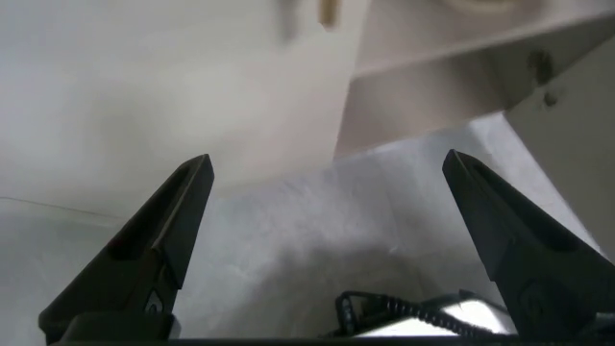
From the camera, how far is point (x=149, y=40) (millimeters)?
about 173 millimeters

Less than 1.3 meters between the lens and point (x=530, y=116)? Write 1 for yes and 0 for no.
1

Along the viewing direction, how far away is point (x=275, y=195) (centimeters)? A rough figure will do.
about 69 centimeters

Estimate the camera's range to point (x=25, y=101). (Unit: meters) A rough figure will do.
about 0.19 meters

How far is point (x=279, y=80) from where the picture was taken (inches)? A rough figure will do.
about 10 inches

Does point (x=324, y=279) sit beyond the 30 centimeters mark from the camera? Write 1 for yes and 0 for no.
1

